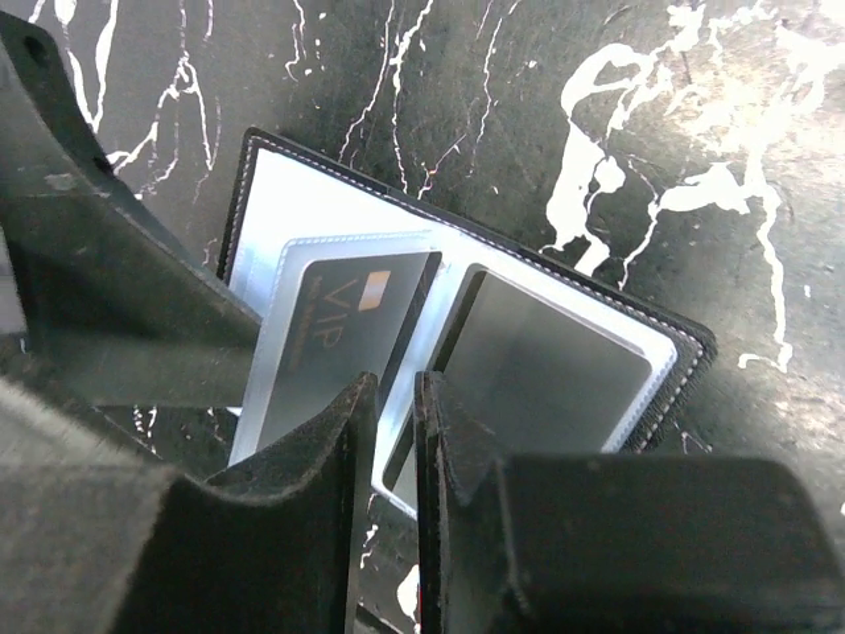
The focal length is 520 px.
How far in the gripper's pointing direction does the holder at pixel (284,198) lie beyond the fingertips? around 5.6 cm
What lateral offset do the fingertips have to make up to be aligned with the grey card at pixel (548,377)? 4.3 cm to the right
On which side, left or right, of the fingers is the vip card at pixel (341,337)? left
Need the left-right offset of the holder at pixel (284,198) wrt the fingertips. 3.6 cm to the left
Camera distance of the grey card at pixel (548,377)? around 14.5 cm
